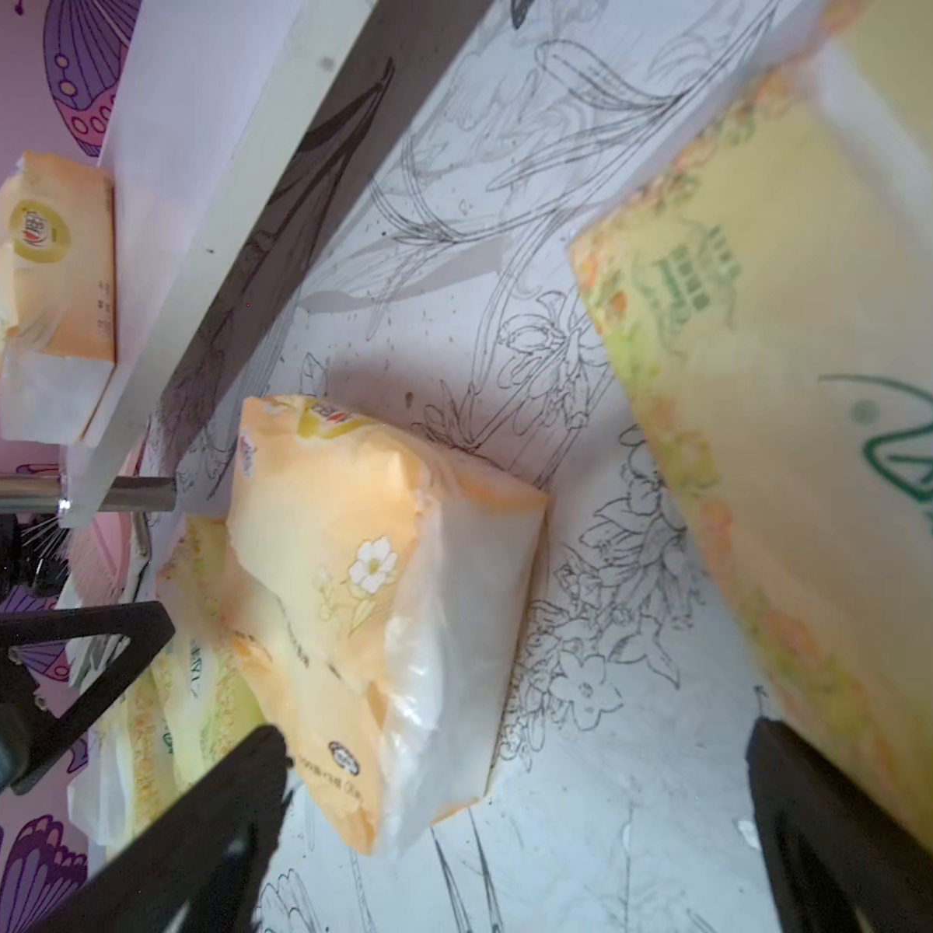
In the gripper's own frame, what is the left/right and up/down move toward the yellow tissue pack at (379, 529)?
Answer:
Left by 3.7 cm; up by 1.3 cm
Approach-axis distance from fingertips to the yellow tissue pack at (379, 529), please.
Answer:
4.9 cm
